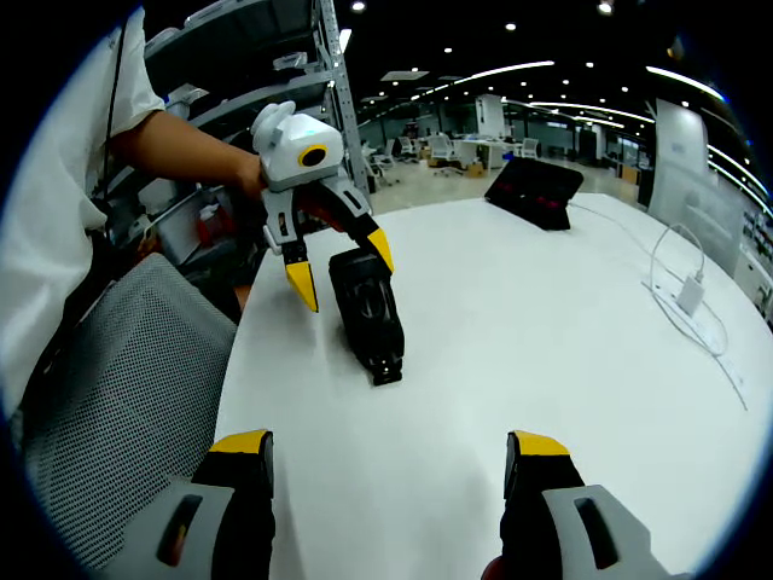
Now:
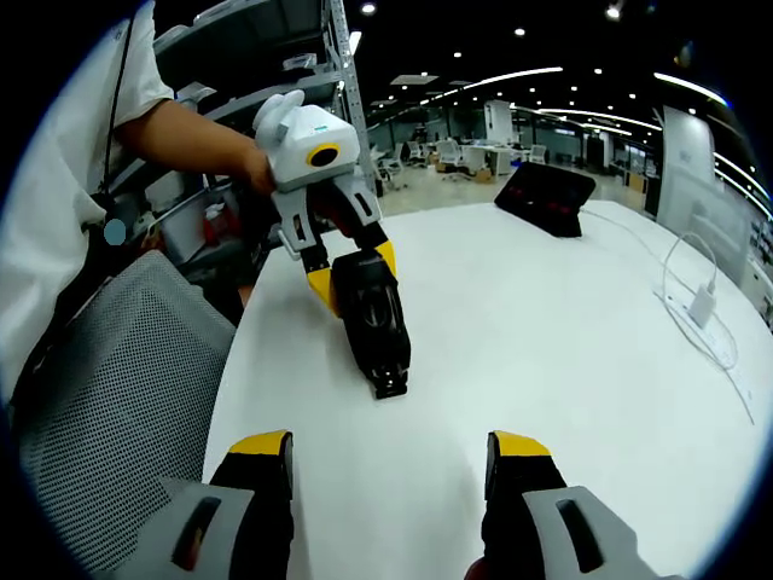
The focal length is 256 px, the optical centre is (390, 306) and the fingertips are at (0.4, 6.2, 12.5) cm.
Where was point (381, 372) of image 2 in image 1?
[377, 361]
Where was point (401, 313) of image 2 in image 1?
[394, 305]
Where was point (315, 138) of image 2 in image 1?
[307, 139]
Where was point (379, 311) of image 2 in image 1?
[374, 303]
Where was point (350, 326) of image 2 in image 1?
[347, 319]
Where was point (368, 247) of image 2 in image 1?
[365, 244]
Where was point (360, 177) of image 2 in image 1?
[346, 177]
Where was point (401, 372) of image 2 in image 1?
[395, 360]
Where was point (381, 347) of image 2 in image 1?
[376, 337]
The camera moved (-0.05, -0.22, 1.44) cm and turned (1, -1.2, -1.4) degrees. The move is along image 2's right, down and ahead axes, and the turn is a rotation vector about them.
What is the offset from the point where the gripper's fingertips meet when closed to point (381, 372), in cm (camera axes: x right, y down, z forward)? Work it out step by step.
In image 1: (377, 361)
Lens distortion: small
Corrected for the turn = (377, 361) rotated by (-1, 1.2, 1.4) degrees = (381, 365)
Parallax in y = 365 - 372 = -7 px, too small to triangulate
Depth by eye ~ 19.2 cm
Right of the camera ~ -0.7 cm
Down from the camera ~ 5.1 cm
From the fingertips = (right, down, depth) - fingertips = (-0.7, 5.1, 19.2) - (0.4, 6.2, 12.5) = (-1.1, -1.1, 6.7) cm
Between the fingers? no
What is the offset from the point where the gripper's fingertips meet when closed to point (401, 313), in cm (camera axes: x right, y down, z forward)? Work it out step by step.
In image 1: (394, 305)
Lens distortion: small
Corrected for the turn = (394, 305) rotated by (-1, 1.2, 1.4) degrees = (399, 310)
Parallax in y = 310 - 313 = -3 px, too small to triangulate
Depth by eye ~ 19.3 cm
Right of the camera = (x - centre x) * depth / focal length = (401 - 390) * 19.3 / 256 = 0.8 cm
Down from the camera = (y - centre y) * depth / focal length = (313 - 306) * 19.3 / 256 = 0.5 cm
From the fingertips = (right, down, depth) - fingertips = (0.8, 0.5, 19.3) - (0.4, 6.2, 12.5) = (0.4, -5.7, 6.8) cm
Between the fingers? no
